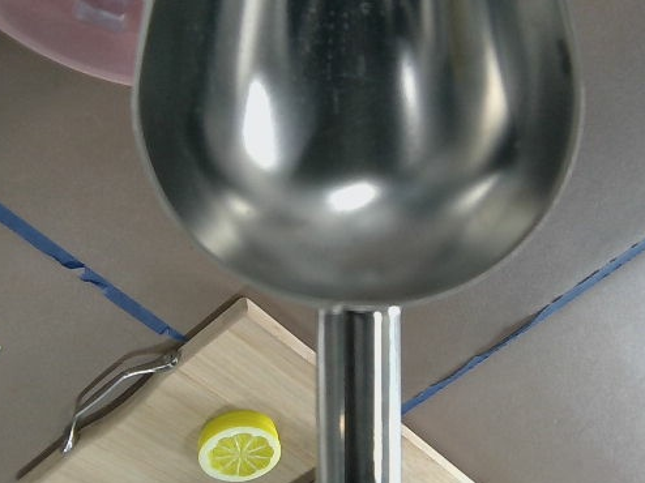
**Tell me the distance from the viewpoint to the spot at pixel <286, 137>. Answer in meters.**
~0.126 m.

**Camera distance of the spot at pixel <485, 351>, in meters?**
~0.478 m.

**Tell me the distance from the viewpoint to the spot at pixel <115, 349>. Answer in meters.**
~0.405 m.

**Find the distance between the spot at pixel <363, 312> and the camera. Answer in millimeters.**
~110 mm.

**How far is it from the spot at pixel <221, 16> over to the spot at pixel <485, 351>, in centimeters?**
~40.3 cm.

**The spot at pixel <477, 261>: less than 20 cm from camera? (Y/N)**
Y.

